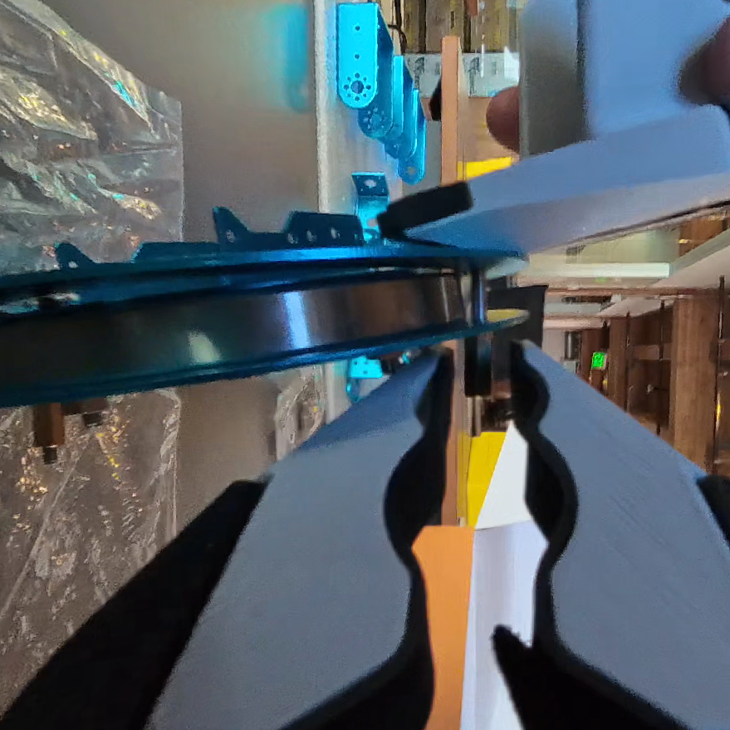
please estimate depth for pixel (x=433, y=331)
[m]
0.12
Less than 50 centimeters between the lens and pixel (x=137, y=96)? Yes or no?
yes
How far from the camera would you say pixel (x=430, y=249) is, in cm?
12
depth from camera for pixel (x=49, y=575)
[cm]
18
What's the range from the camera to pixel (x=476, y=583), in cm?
62
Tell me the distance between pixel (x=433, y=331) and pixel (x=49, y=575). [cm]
12
